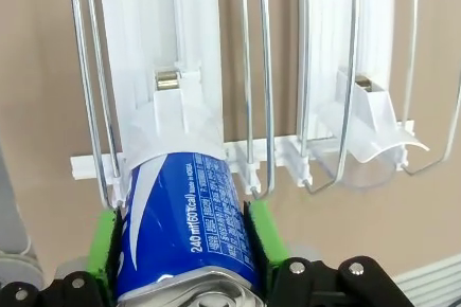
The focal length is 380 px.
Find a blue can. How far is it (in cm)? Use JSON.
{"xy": [183, 222], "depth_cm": 11.9}
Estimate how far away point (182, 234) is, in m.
0.115
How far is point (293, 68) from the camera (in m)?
0.229
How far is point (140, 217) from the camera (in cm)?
12.7
